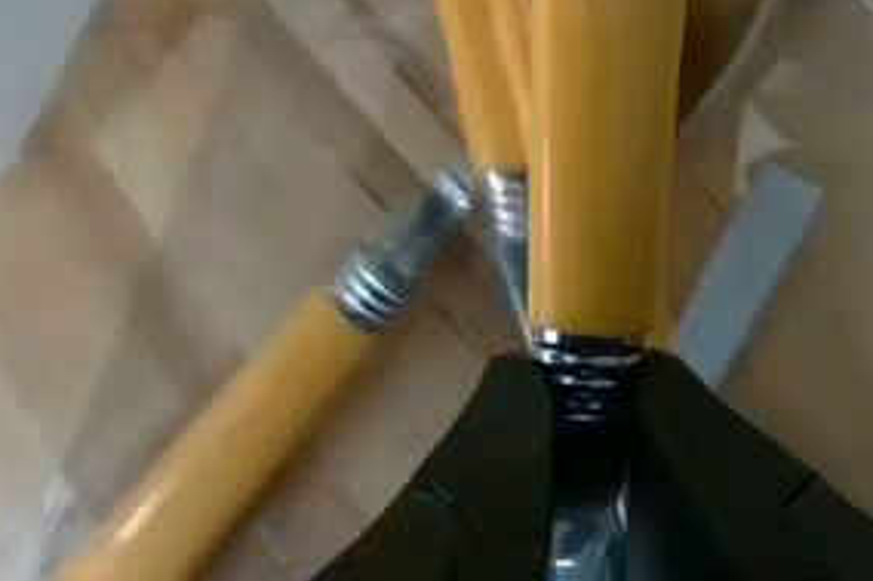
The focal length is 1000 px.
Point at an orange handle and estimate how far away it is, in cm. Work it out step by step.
Position in the image: (164, 530)
Edges: (179, 440), (250, 504)
Apparent size = sqrt((250 - 179)^2 + (504 - 440)^2) = 96 px
True size ≈ 1.6 cm
Distance = focal length * true size / apparent size = 1000 * 1.6 / 96 = 16.7 cm
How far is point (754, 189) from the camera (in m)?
0.144
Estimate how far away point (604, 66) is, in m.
0.096
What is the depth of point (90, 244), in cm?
18.3
